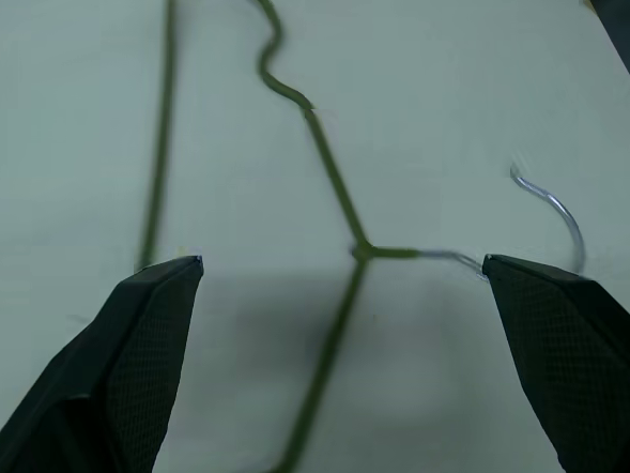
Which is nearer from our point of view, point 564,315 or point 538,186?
point 564,315

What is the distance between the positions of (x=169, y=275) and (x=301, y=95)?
103 millimetres

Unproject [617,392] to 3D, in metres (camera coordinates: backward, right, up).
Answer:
(-0.063, 0.044, -0.023)

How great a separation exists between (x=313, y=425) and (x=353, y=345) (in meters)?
0.025

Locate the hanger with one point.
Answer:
[340,185]

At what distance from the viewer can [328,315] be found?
0.129 metres

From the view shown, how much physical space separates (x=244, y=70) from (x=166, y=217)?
6.9cm

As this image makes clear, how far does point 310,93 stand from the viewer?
162mm

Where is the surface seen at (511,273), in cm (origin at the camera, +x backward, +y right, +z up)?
(-9.2, 4.2, -0.8)

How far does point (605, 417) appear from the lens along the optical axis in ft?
0.213

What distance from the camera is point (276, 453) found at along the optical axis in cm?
10.9

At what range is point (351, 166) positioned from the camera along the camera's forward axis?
0.500ft

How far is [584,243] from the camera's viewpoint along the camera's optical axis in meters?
0.150

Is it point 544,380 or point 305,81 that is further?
point 305,81

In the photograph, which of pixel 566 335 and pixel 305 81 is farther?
pixel 305 81

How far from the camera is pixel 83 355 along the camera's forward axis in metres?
0.060

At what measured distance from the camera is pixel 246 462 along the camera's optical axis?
10.6cm
